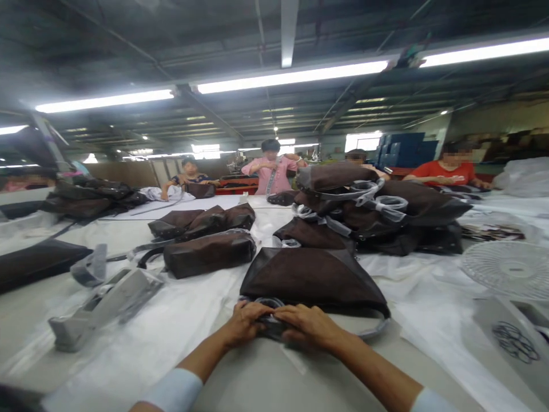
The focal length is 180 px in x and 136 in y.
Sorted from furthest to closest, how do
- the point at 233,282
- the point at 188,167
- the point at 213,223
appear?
the point at 188,167, the point at 213,223, the point at 233,282

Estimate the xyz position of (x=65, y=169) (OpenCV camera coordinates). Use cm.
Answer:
(-194.5, -45.3, 143.2)

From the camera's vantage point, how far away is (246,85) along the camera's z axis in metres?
1.151

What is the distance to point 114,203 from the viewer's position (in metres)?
1.277

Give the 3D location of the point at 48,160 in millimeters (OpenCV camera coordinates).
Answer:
(-2022, -541, 1360)

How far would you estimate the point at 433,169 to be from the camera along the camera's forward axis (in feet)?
6.174

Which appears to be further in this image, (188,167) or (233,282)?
(188,167)

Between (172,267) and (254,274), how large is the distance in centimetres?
27.8

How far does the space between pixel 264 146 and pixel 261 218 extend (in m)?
1.003

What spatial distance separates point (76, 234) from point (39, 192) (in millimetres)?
972

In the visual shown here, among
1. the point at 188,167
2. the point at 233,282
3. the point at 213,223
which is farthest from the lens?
the point at 188,167

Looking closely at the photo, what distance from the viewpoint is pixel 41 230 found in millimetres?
993

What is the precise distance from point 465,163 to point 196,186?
101.15 inches

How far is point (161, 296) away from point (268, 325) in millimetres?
329

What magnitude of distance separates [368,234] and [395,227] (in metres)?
0.098

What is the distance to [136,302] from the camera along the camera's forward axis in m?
0.464

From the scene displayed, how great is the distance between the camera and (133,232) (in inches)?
38.85

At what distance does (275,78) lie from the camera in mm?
1211

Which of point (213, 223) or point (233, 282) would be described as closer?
point (233, 282)

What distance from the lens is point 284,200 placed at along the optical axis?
4.519 feet

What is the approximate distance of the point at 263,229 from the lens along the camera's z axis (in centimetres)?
91.2

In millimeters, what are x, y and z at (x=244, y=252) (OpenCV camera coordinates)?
(-111, 218, 629)
